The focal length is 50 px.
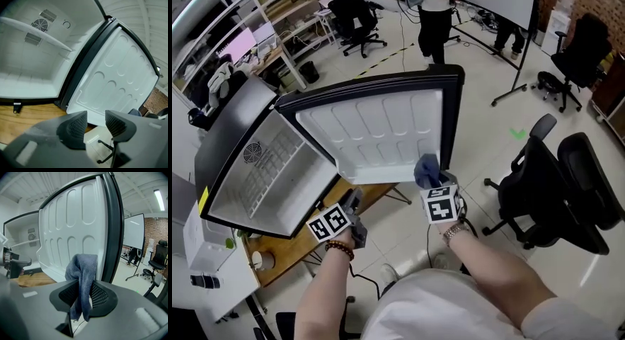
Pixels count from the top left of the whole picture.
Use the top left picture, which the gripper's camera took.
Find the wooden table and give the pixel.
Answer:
[13,115]

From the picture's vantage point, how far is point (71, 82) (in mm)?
187

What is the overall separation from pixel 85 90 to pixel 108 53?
0.522 ft

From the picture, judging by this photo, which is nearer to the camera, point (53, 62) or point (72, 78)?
point (72, 78)

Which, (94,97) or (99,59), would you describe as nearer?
(99,59)

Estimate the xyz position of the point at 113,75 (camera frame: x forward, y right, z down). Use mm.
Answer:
(169, 107, -33)

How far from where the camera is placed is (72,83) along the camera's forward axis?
0.187 metres

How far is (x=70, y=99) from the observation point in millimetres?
213

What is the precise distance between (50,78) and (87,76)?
0.831 feet

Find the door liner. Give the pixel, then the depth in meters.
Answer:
(117,81), 0.172 meters

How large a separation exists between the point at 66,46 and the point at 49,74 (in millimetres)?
235

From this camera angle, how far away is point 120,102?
0.194 m

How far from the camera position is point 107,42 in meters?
0.126

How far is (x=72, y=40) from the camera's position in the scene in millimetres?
215

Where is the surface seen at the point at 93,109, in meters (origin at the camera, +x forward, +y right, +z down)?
(0.221, 0.040, 0.116)

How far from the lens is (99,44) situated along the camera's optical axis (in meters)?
0.138

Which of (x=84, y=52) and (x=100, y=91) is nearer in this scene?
(x=84, y=52)

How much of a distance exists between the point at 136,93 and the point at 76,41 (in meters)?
0.365

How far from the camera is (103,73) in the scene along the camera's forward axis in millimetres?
173
